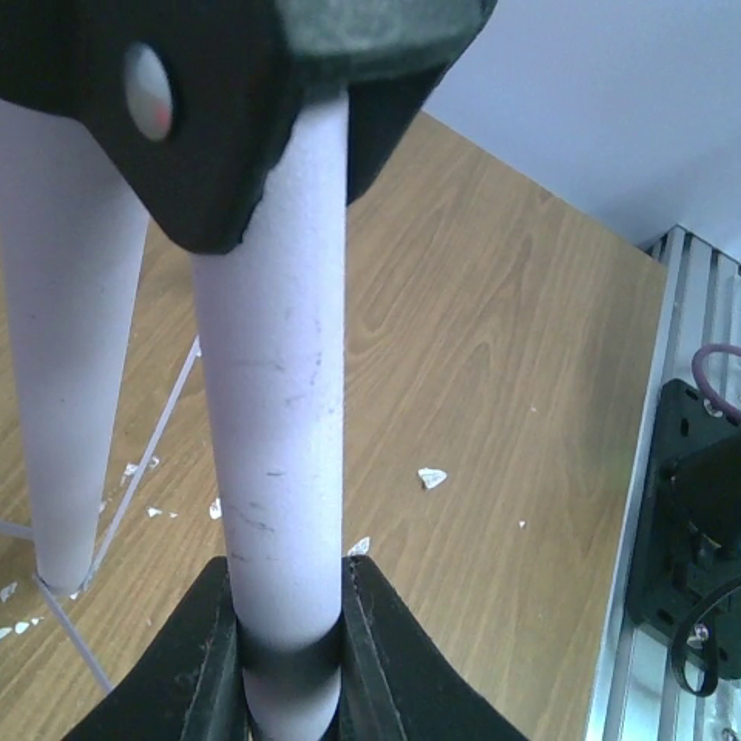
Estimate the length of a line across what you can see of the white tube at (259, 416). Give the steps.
Physical span ~ 1.3 cm
Edges: (210, 416), (341, 417)
Span in pixels = sqrt((341 - 210)**2 + (417 - 416)**2) = 131 px
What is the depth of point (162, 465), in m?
0.302
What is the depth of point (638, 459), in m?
0.404
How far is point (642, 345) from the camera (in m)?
0.469
